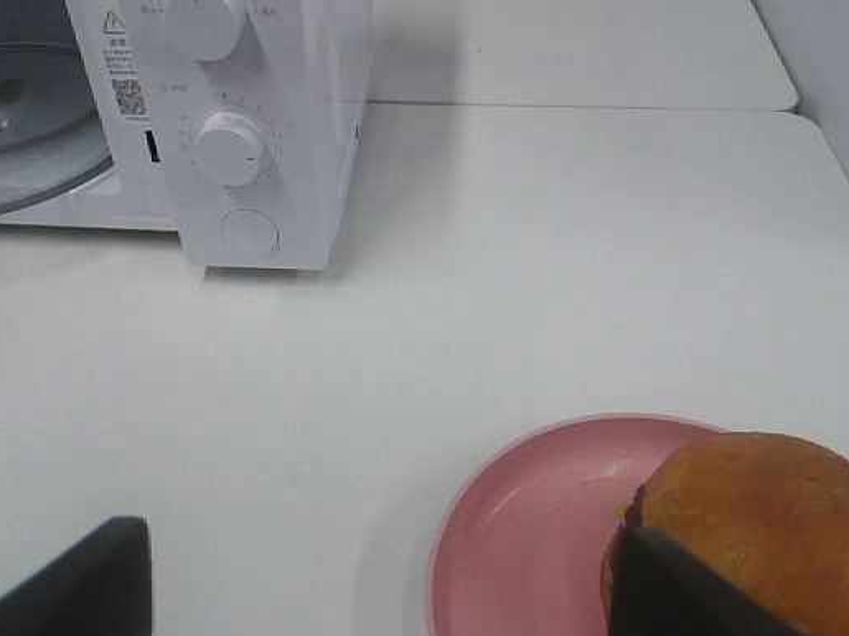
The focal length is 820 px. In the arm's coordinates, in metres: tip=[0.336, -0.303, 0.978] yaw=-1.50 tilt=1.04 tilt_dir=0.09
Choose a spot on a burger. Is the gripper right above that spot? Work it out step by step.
Burger: pixel (770, 529)
Where the gripper would land: below the picture
Offset right in the picture ~ 0.119 m
Offset up in the picture ~ 0.070 m
Picture right, in the arm's axes = (cos(yaw), sin(yaw)) = (cos(-1.50), sin(-1.50)) = (0.071, -0.997)
Picture up, in the arm's axes = (-sin(yaw), cos(yaw)) = (0.997, 0.071)
Move = offset right * picture right + offset up * picture up = 0.119 * (0.071, -0.997) + 0.070 * (0.997, 0.071) = (0.078, -0.114) m
New position = tip + move = (0.336, -0.303) + (0.078, -0.114) = (0.414, -0.417) m
Length of the move = sqrt(0.078**2 + (-0.114)**2) = 0.138 m
Lined up (within 0.02 m)? 0.138 >= 0.02, so no
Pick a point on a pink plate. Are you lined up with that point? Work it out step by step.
Pink plate: pixel (530, 569)
Where the gripper would land: below the picture
Offset right in the picture ~ 0.065 m
Offset up in the picture ~ 0.111 m
Picture right, in the arm's axes = (cos(yaw), sin(yaw)) = (cos(-1.50), sin(-1.50)) = (0.071, -0.997)
Picture up, in the arm's axes = (-sin(yaw), cos(yaw)) = (0.997, 0.071)
Move = offset right * picture right + offset up * picture up = 0.065 * (0.071, -0.997) + 0.111 * (0.997, 0.071) = (0.115, -0.057) m
New position = tip + move = (0.336, -0.303) + (0.115, -0.057) = (0.451, -0.360) m
Length of the move = sqrt(0.115**2 + (-0.057)**2) = 0.128 m
Lined up (within 0.02 m)? 0.128 >= 0.02, so no
